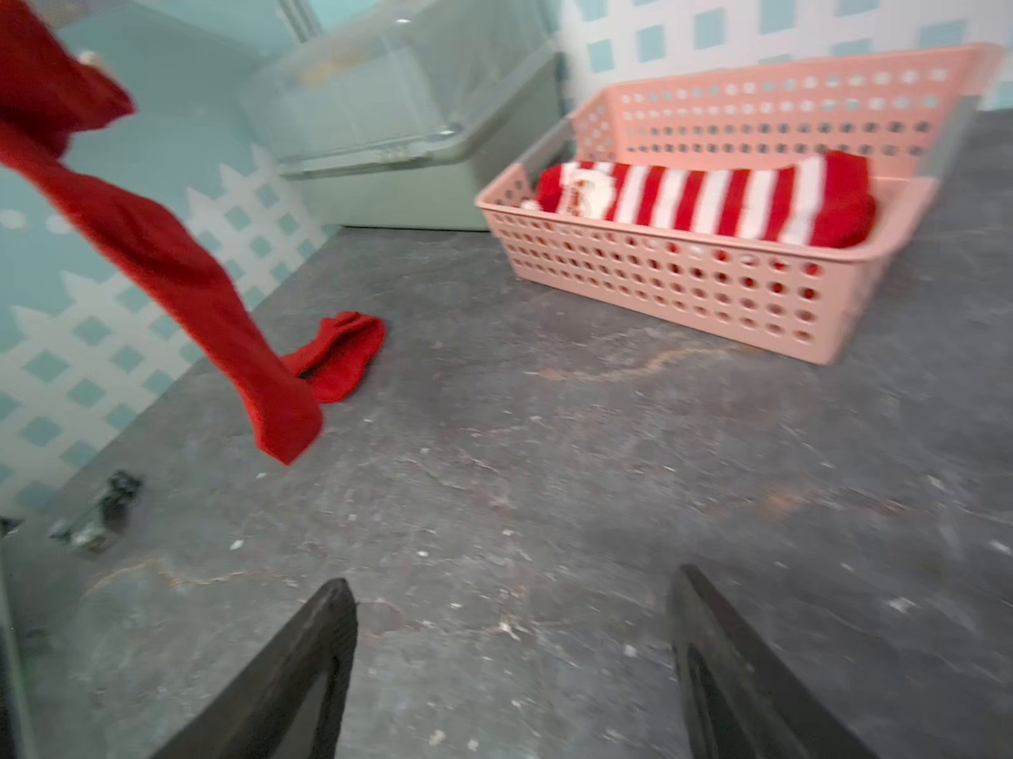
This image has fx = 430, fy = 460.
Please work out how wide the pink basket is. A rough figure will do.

about 0.28 meters

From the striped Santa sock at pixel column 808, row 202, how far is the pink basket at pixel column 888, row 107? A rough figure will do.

about 0.11 meters

